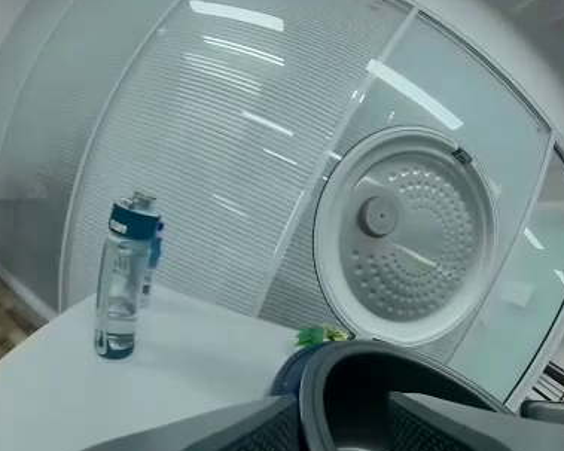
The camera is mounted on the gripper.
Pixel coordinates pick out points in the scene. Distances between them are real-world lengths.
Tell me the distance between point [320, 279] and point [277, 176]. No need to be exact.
roughly 77 centimetres
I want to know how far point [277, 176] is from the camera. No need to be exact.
roughly 94 centimetres
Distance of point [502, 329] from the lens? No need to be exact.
roughly 100 centimetres
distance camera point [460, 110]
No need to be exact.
roughly 86 centimetres
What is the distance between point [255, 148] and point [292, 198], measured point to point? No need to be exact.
roughly 26 centimetres
